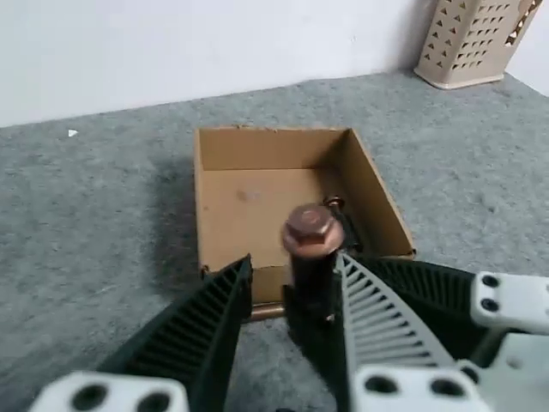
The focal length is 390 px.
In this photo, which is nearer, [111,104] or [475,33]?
[111,104]

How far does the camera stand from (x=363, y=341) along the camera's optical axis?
0.288 feet

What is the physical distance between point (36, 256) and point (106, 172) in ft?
0.338

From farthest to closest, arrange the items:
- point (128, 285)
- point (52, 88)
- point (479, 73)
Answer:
1. point (479, 73)
2. point (52, 88)
3. point (128, 285)

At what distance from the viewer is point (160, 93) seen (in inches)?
17.88

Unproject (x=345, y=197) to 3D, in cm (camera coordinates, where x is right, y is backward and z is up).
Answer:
(6.9, -37.5, 0.8)

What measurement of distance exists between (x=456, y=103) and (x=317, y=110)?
0.212 meters

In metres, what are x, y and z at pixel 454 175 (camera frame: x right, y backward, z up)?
(0.197, -0.426, 0.034)

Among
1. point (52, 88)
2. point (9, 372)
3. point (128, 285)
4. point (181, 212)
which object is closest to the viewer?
point (9, 372)

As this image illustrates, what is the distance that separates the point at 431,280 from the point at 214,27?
0.387 metres

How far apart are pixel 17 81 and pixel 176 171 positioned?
6.93 inches

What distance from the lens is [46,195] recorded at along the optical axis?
0.337 metres

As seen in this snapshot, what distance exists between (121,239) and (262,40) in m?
0.299

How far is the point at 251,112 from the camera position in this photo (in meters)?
0.470

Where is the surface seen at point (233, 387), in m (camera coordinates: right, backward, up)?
(-0.025, -0.242, -0.113)

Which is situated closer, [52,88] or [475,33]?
[52,88]

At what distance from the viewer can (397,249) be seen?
0.291m

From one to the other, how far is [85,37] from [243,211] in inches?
9.18

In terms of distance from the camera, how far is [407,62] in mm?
616

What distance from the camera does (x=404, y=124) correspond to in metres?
0.493

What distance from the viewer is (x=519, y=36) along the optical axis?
0.587 m

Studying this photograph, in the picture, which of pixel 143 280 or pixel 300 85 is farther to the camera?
pixel 300 85

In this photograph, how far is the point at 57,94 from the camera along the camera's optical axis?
0.401 m
